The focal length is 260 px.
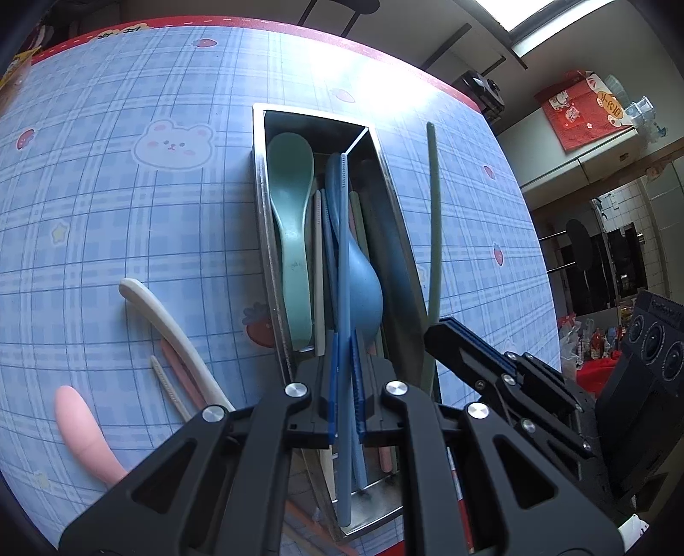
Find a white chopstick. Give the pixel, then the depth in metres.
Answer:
(169, 385), 0.115 metres

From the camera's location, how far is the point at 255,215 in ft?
0.550

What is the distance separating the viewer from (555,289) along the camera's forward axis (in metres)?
2.243

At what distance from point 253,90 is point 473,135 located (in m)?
0.377

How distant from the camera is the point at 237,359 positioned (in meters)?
0.141

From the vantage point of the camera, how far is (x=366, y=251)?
0.194 metres

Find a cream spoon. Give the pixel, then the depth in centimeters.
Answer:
(170, 324), 11.5 centimeters

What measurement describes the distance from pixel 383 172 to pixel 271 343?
0.451 ft

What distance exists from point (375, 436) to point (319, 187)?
171 mm

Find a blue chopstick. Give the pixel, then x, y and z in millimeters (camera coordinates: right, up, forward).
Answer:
[343,239], at (1, 19, 138)

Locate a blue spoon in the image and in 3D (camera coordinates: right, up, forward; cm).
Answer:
(364, 291), at (1.4, -1.0, 16.0)

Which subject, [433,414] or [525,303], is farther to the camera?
[525,303]

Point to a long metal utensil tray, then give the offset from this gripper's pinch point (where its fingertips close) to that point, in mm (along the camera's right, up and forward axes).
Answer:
(387, 180), offset (32, 101, 45)

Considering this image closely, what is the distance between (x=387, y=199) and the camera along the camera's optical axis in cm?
17.6

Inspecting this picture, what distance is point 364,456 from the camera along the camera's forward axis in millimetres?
157

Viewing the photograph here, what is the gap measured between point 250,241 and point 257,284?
29mm

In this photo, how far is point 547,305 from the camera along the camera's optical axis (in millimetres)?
359

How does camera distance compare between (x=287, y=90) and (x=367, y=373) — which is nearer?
(x=367, y=373)

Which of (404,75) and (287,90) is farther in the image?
(404,75)

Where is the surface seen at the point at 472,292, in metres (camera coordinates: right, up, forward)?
(0.137, -0.019, 0.254)

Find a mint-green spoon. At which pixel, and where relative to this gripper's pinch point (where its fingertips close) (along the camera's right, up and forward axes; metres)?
(290,223), offset (-0.032, 0.067, 0.032)

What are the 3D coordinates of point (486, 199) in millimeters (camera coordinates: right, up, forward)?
(207, 108, 326)

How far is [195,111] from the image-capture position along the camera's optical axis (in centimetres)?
16.1
